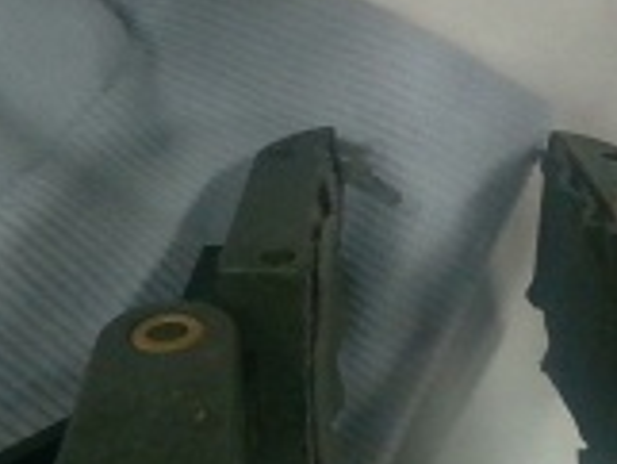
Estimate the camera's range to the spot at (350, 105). 4.5 inches
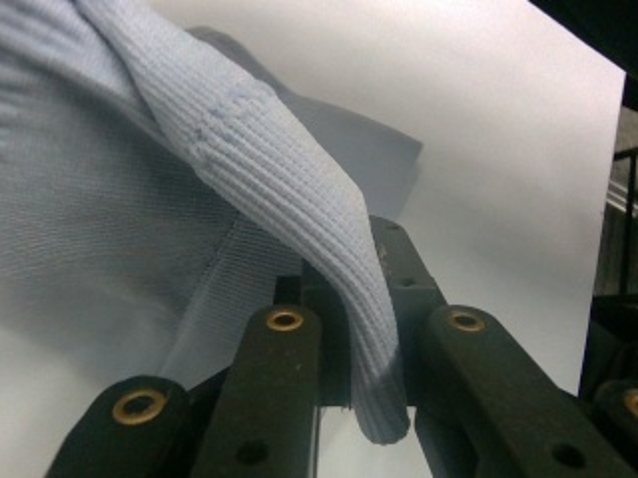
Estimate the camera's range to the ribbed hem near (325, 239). 3.2 inches
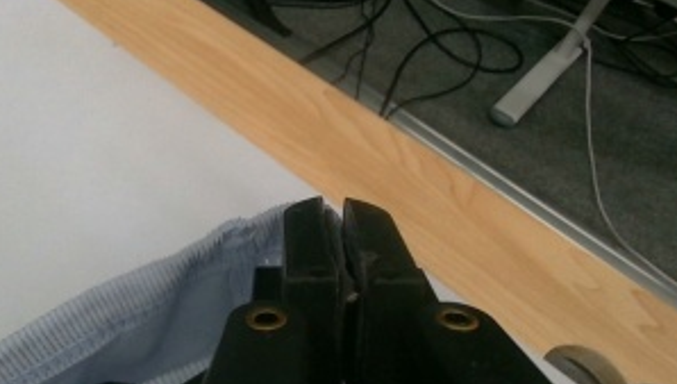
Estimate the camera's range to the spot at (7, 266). 8.7 inches
